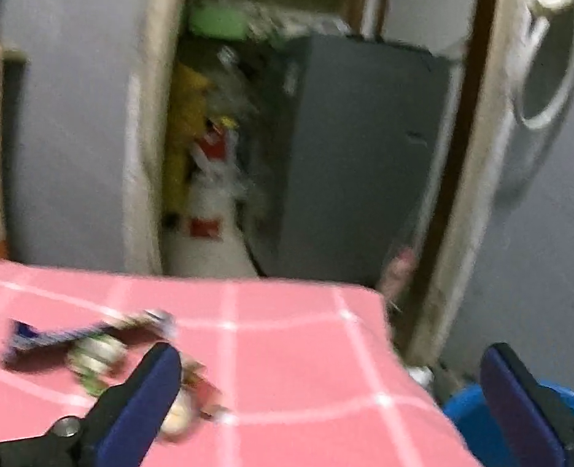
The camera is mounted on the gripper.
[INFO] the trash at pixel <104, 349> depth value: 23 cm
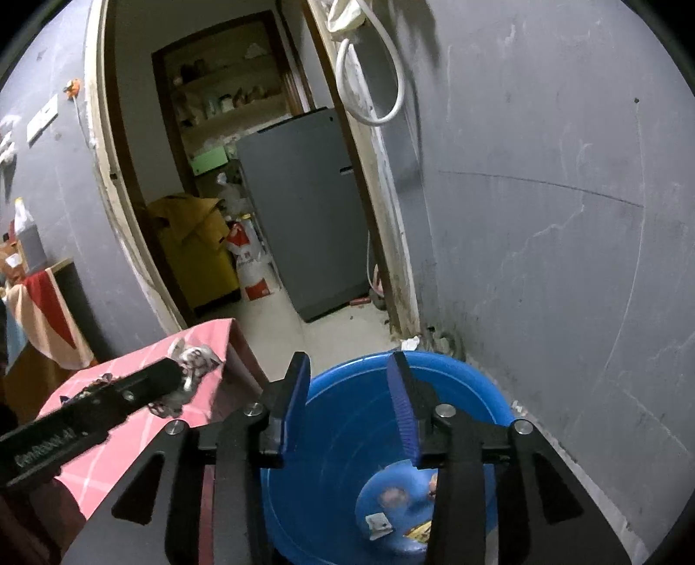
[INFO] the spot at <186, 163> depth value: 144 cm
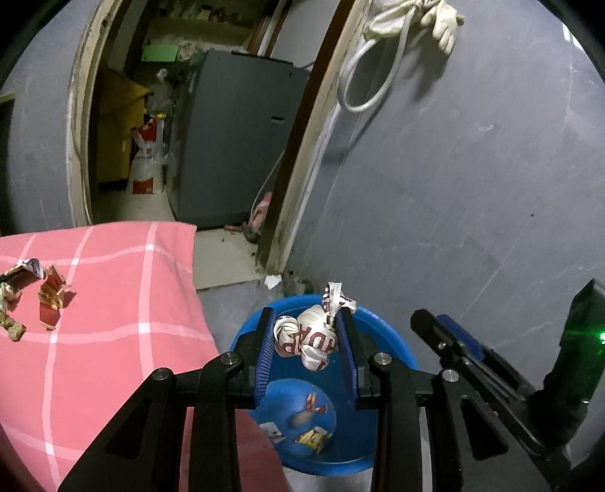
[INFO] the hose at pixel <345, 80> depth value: 45 cm
